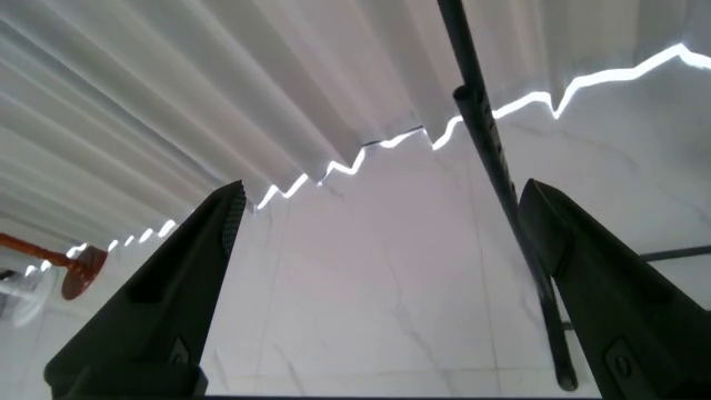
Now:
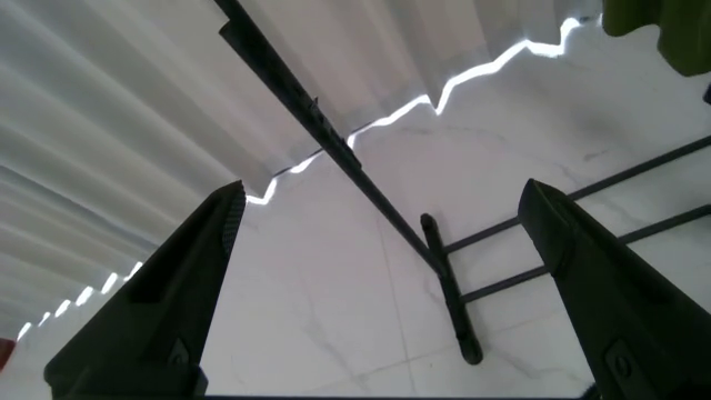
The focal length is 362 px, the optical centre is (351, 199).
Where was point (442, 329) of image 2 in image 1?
[536, 348]
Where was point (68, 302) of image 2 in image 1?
[151, 231]
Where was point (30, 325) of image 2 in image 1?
[117, 242]
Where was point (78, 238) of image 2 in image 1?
[171, 178]
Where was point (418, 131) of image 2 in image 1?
[529, 131]
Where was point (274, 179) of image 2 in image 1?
[363, 149]
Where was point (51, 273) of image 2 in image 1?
[142, 204]
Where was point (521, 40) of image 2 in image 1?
[675, 47]
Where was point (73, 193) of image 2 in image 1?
[176, 140]
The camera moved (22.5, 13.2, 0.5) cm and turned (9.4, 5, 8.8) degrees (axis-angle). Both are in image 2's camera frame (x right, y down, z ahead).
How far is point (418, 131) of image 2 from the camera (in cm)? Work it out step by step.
Same point in image 1: (529, 131)
Lens distortion: small
Without the rotation = (529, 131) rotated by (-9.4, -5, -8.8) degrees = (481, 170)
Disparity in x = 481 - 418 = 63 px
Pixels from centre = 481 - 351 = 130 px
Depth = (focal length × move right - pixels from centre × move ahead) / disparity = (362 × 22.5 - 130 × 0.5) / 63 = (8145 - 65) / 63 = 8080 / 63 = 128.3 cm
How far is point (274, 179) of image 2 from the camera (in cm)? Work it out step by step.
Same point in image 1: (363, 149)
Lens distortion: small
Without the rotation = (363, 149) rotated by (-9.4, -5, -8.8) degrees = (328, 210)
Disparity in x = 328 - 274 = 54 px
Pixels from centre = 328 - 351 = -23 px
Depth = (focal length × move right - pixels from centre × move ahead) / disparity = (362 × 22.5 - (-23) × 0.5) / 54 = (8145 - (-11.5)) / 54 = 8156.5 / 54 = 151.0 cm
